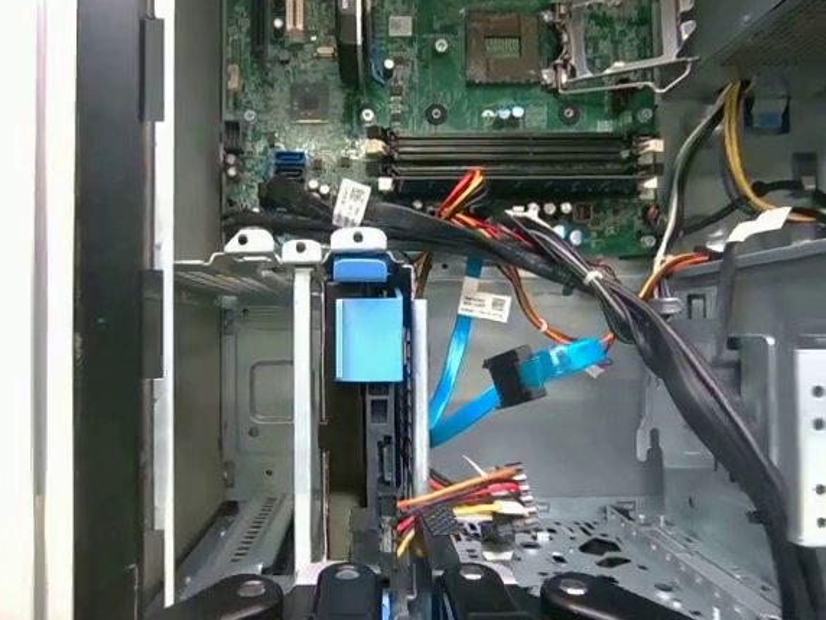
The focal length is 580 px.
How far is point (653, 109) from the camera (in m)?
0.32
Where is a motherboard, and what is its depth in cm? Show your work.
Location: (389, 77)
Opposite edges: (225, 109), (654, 109)
Span in pixels = 654 − 225 = 429 px
Real span ≈ 24.2 cm
Distance = focal length × real span / span in pixels = 580 × 24.2 / 429 = 32.7 cm
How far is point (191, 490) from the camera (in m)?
0.26
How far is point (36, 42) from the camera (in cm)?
34.3
